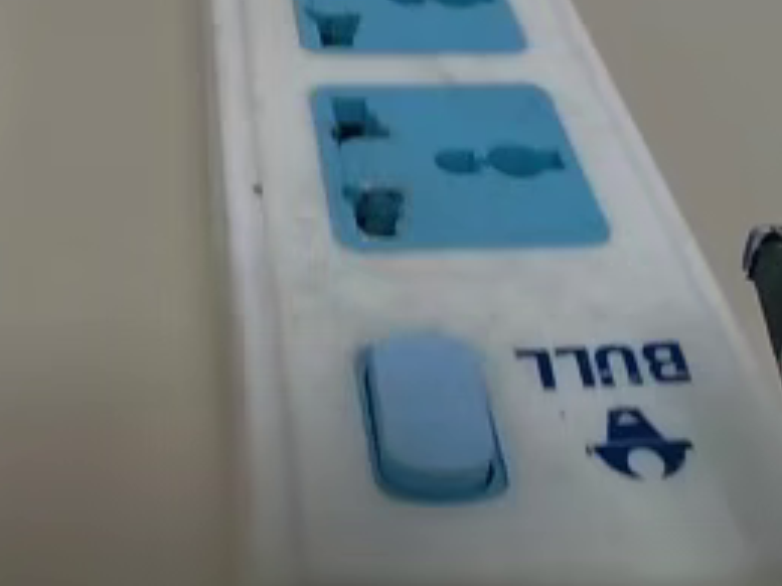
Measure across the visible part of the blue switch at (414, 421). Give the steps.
Actual span ≈ 1.2 cm
Edges: (369, 430), (490, 406)
Span in pixels = sqrt((490 - 369)^2 + (430 - 406)^2) = 123 px
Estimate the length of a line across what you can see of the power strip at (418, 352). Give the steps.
Actual span ≈ 5.4 cm
Edges: (237, 362), (744, 336)
Span in pixels = sqrt((744 - 237)^2 + (362 - 336)^2) = 508 px
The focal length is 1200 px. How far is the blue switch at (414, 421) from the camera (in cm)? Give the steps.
Depth = focal length * actual span / span in pixels = 1200 * 1.2 / 123 = 11.7 cm
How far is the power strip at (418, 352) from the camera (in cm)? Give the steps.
Depth = focal length * actual span / span in pixels = 1200 * 5.4 / 508 = 12.8 cm
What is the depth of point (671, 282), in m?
0.131
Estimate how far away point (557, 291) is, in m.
0.130
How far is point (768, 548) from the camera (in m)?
0.106
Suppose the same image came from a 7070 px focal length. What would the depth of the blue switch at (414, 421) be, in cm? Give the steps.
Depth = focal length * actual span / span in pixels = 7070 * 1.2 / 123 = 69.0 cm
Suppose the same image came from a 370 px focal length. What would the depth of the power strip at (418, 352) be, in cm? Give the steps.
Depth = focal length * actual span / span in pixels = 370 * 5.4 / 508 = 3.9 cm
